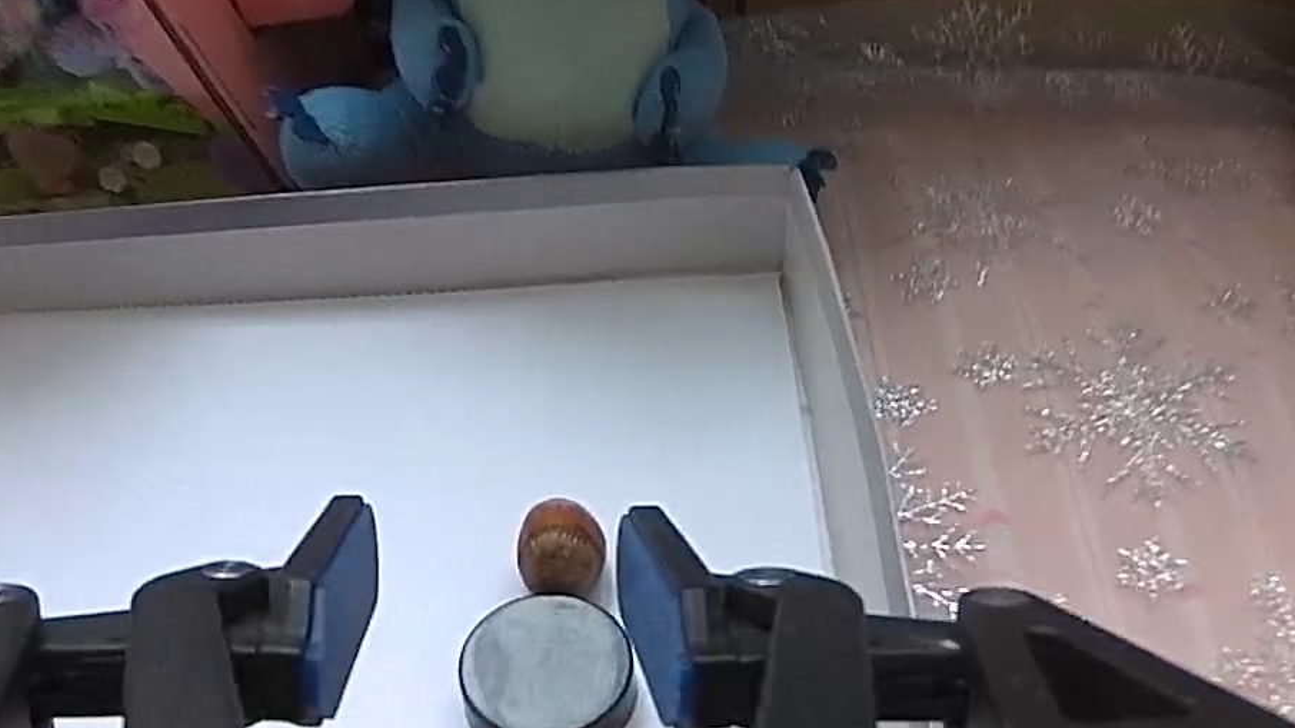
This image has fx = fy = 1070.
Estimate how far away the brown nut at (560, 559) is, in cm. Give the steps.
Physical span: about 2.0 cm
Opposite edges: (559, 594), (564, 498)
Span in pixels = sqrt((564 - 559)^2 + (594 - 498)^2) = 96 px
Depth = focal length * physical span / span in pixels = 1070 * 2.0 / 96 = 22.3 cm
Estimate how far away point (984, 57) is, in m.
0.346
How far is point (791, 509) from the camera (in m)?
0.226
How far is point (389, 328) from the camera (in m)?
0.293
